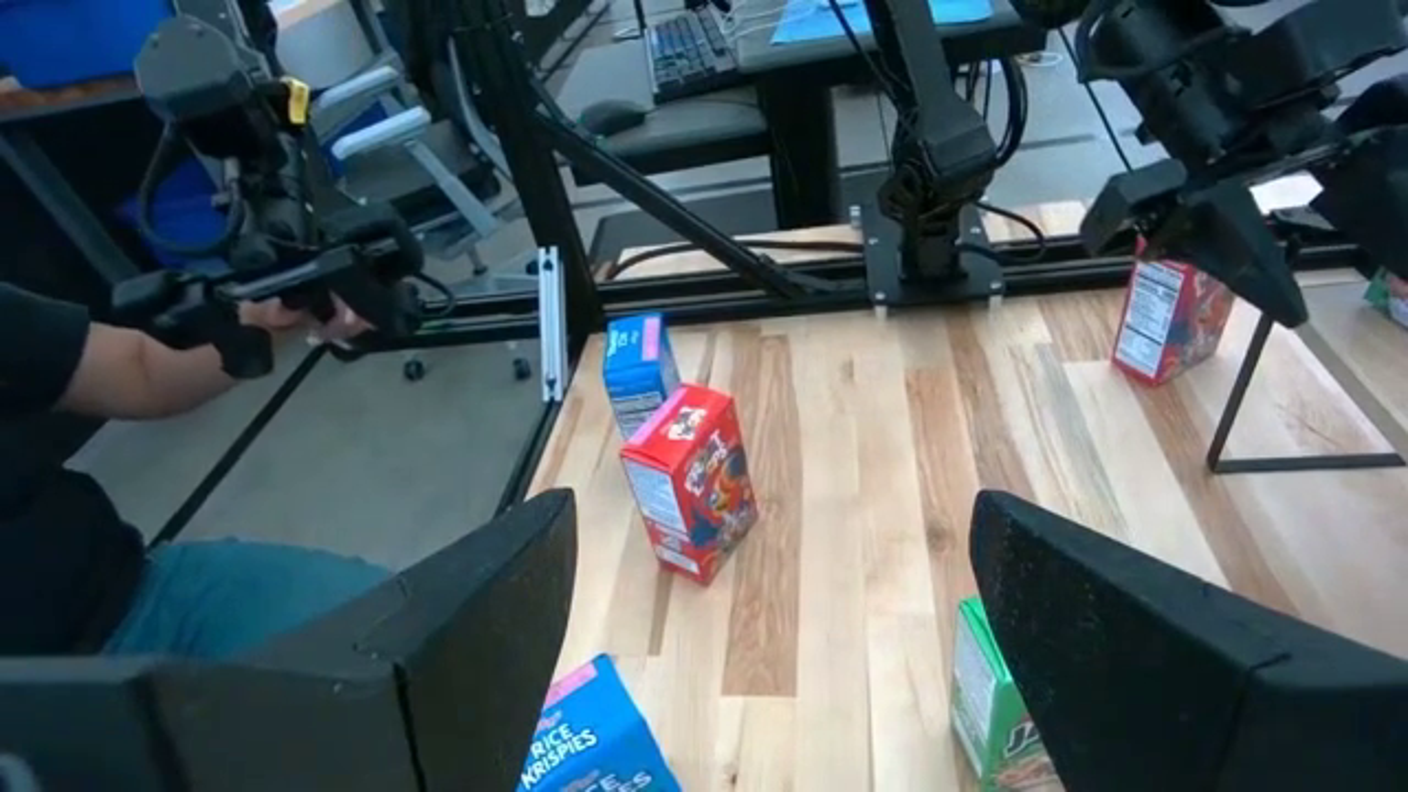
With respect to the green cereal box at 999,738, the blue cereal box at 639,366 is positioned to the left in the frame.
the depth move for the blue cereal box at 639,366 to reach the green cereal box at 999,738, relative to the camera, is closer
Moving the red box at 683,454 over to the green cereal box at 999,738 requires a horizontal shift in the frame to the right.
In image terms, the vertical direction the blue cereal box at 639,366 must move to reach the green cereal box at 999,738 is down.
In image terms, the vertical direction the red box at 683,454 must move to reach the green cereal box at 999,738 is down.
